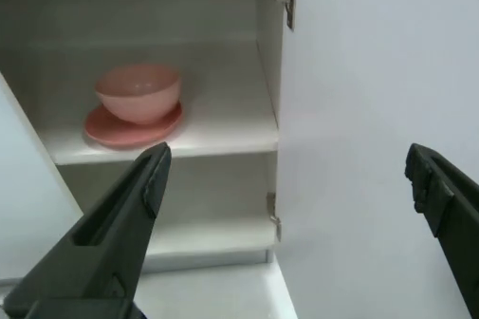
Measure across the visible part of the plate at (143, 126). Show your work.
Actual size ≈ 15.4 cm
Endpoints: (84, 129), (178, 125)
Size in the image = √((178 - 84)² + (129 - 125)²) = 94 px
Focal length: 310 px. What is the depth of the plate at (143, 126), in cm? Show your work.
Depth = focal length · actual size / size in the image = 310 · 15.4 / 94 = 50.8 cm
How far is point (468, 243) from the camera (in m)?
0.086
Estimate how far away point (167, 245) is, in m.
0.686
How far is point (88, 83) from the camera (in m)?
0.638
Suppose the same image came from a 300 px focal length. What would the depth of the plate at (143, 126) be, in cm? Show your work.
Depth = focal length · actual size / size in the image = 300 · 15.4 / 94 = 49.1 cm
